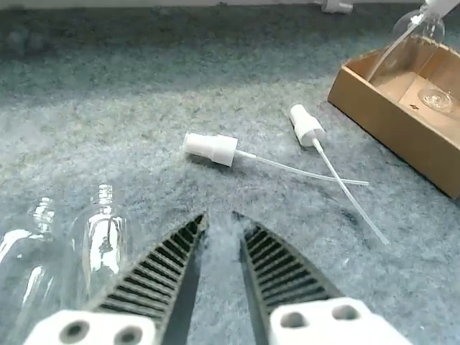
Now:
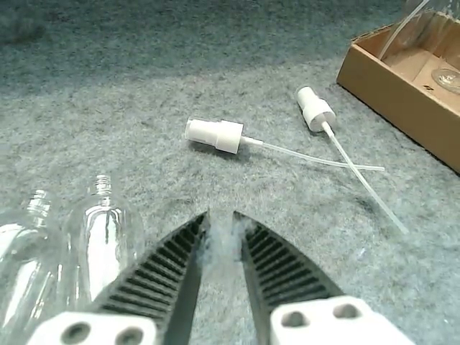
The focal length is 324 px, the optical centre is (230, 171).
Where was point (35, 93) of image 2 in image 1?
[41, 104]
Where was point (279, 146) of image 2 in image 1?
[271, 159]
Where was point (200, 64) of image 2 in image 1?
[199, 80]
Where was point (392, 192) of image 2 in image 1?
[376, 205]
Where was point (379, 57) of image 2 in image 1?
[368, 79]
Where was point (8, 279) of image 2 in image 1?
[12, 281]
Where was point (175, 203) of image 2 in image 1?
[171, 212]
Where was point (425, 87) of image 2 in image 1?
[411, 106]
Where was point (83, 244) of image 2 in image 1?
[86, 250]
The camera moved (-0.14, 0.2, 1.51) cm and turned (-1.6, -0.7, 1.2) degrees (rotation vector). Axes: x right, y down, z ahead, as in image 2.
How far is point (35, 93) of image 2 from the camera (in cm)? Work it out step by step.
Same point in image 1: (41, 104)
Lens distortion: small
Corrected for the turn = (41, 104) rotated by (1.6, 0.7, -1.2) degrees = (44, 99)
Parallax in x = 44 - 35 = 9 px, too small to triangulate
Depth by eye ~ 26.1 cm
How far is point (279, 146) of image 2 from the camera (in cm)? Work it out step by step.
Same point in image 1: (271, 159)
Lens distortion: small
Corrected for the turn = (271, 159) rotated by (1.6, 0.7, -1.2) degrees = (275, 149)
Parallax in x = 275 - 279 = -4 px, too small to triangulate
Depth by eye ~ 25.9 cm
